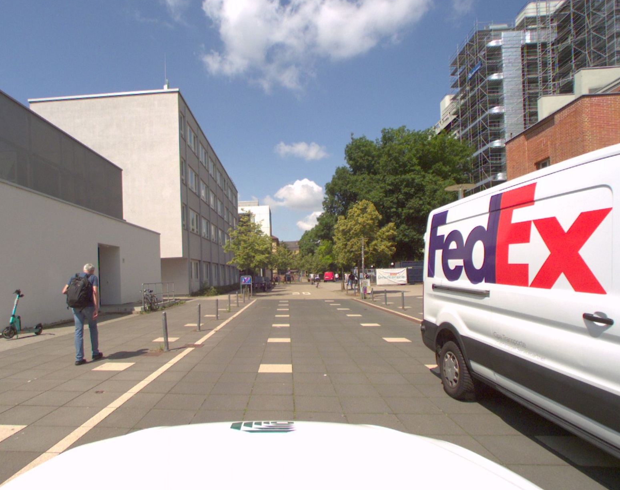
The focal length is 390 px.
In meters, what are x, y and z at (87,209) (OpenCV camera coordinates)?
(-11.08, -1.77, 18.05)

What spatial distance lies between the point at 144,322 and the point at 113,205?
35.8ft

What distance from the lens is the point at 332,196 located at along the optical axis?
2249 inches

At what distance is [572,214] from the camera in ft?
10.6

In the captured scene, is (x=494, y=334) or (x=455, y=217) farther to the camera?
(x=455, y=217)

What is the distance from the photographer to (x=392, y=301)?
22823 millimetres

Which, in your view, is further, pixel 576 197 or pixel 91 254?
pixel 91 254

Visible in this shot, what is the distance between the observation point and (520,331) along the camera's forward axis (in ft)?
12.2

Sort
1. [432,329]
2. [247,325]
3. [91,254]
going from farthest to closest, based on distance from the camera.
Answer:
[91,254], [247,325], [432,329]

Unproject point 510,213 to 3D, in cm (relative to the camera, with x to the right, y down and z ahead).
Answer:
(185, -28, 401)

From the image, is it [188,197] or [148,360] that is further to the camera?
[188,197]

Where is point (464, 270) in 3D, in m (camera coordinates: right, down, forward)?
(1.74, 0.30, 4.77)

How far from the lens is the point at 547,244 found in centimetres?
345

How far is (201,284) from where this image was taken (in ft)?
115

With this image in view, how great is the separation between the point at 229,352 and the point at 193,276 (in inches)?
1042

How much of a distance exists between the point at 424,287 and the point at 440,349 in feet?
3.06

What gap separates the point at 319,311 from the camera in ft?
56.9

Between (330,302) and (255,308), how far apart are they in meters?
5.35

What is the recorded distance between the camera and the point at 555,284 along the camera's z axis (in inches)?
131

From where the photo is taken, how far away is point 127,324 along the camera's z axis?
12.4 metres

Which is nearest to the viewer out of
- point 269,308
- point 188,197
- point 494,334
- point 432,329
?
point 494,334

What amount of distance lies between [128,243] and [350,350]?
1541cm

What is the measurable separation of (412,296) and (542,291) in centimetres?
2334
